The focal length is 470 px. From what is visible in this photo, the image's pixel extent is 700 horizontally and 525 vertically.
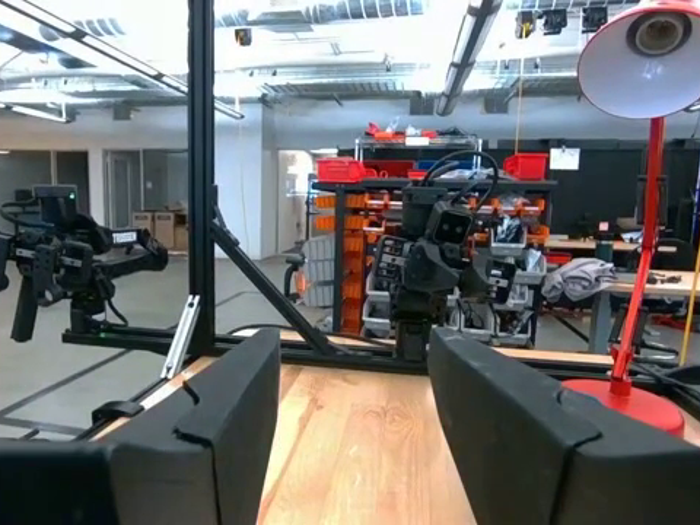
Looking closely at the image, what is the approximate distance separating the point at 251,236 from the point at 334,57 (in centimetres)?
204.4

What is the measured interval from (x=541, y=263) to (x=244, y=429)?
7.476 ft

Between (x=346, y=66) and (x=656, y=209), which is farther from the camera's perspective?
(x=346, y=66)

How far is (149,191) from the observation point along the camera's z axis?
5025mm

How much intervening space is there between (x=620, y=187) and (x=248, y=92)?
3564 mm

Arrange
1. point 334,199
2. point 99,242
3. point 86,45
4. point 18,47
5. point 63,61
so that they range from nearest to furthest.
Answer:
point 99,242 < point 334,199 < point 86,45 < point 18,47 < point 63,61

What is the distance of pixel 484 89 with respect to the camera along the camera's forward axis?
16.361 feet

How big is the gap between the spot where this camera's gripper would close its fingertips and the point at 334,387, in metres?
0.609

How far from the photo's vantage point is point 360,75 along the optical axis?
15.738ft

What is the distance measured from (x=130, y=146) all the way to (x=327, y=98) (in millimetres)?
2212

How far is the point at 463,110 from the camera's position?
16.543ft

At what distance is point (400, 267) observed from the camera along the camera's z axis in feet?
2.003

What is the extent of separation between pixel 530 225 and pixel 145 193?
417.7cm

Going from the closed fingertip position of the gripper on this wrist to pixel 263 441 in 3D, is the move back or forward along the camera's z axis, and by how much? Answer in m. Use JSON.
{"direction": "back", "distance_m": 0.024}

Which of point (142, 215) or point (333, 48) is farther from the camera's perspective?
point (142, 215)

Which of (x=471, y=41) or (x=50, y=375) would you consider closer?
(x=50, y=375)

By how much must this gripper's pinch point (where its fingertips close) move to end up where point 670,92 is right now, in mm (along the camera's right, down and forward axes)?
(311, -185, 381)

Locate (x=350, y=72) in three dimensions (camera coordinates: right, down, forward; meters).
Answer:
(-0.005, -1.915, 4.785)

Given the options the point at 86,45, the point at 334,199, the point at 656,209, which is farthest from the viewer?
the point at 86,45

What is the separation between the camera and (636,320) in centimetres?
65.1

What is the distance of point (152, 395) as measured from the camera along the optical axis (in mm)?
631

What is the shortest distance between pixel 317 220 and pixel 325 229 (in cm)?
8.3

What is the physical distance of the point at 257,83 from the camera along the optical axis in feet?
16.012

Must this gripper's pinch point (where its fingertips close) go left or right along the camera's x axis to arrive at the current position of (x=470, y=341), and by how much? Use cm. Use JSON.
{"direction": "right", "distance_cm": 2.4}

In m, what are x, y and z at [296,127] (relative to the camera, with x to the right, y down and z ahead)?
(-0.592, -1.467, 5.128)

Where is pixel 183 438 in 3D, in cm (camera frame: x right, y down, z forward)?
(-2.1, 2.2, 5.7)

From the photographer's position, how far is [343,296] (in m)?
2.570
